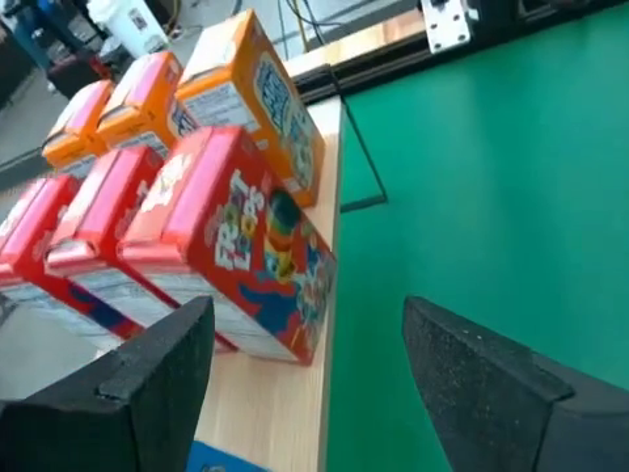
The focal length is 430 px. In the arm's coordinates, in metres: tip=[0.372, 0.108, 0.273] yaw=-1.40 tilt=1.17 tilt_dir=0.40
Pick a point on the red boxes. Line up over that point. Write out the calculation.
Red boxes: at (228, 249)
Where the gripper would land: below the image
Error right in the image ≈ -0.047 m
Error up in the image ≈ 0.064 m
Image right, in the arm's axes = (cos(yaw), sin(yaw)) = (cos(-1.40), sin(-1.40)) = (0.170, -0.985)
Image up, in the arm's axes = (-sin(yaw), cos(yaw)) = (0.985, 0.170)
Move = error right · image right + error up · image up = -0.047 · (0.170, -0.985) + 0.064 · (0.985, 0.170) = (0.055, 0.057) m
Target = tip + move = (0.372, 0.108) + (0.055, 0.057) = (0.427, 0.165) m
Distance to move = √(0.055² + 0.057²) = 0.079 m
Lined up before the move (within 0.02 m)? 0.079 ≥ 0.02, so no
